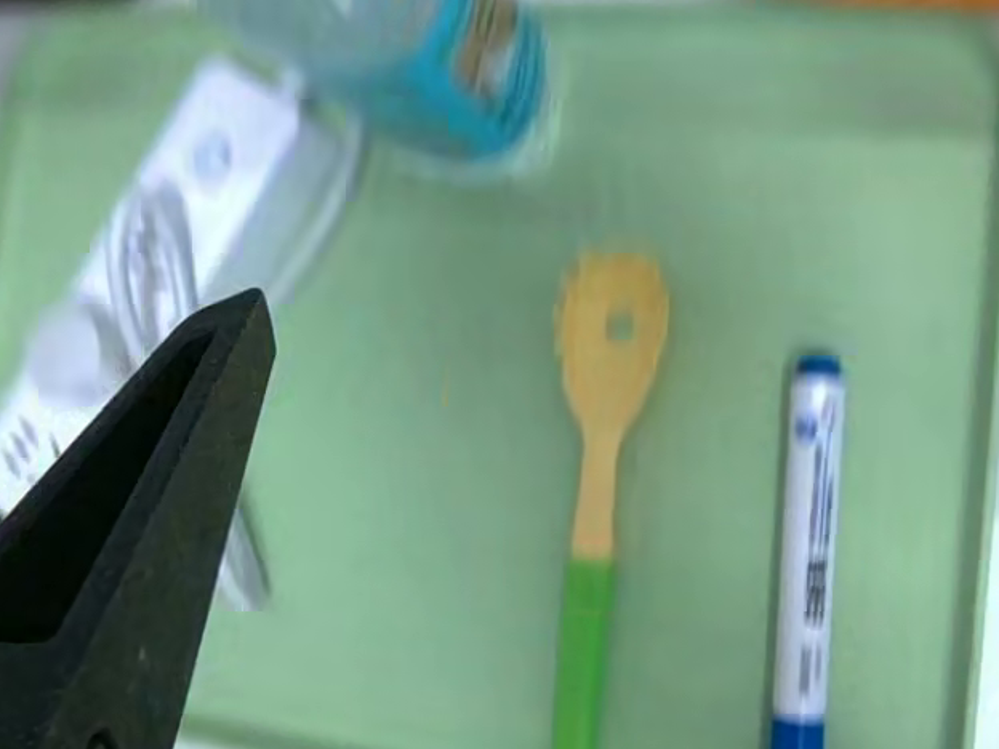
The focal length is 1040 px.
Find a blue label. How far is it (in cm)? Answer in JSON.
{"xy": [455, 98], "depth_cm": 29.1}
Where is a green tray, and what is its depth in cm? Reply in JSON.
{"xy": [782, 154], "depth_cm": 34.0}
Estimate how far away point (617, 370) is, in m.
0.332
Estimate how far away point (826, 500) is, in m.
0.307
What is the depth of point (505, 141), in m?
0.335
